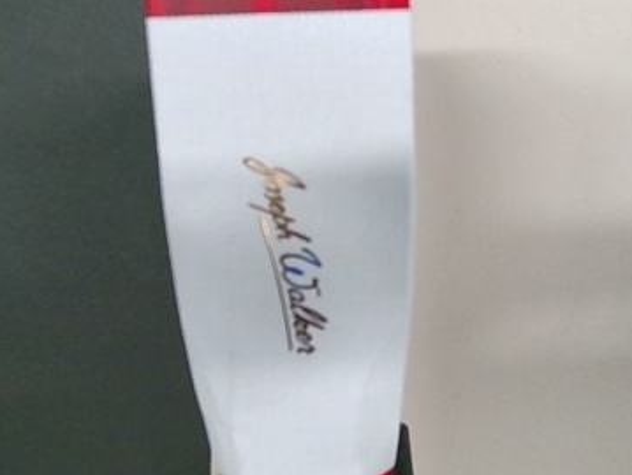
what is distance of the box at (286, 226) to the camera 0.105 metres
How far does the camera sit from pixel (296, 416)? 0.114 metres
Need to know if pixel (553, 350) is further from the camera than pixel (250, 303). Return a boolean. true
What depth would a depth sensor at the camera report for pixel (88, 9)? 0.269 metres
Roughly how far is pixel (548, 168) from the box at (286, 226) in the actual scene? 0.195 metres
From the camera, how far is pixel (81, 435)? 0.300 metres
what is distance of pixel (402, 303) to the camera 0.109 metres
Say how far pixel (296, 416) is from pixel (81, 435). 0.216 metres
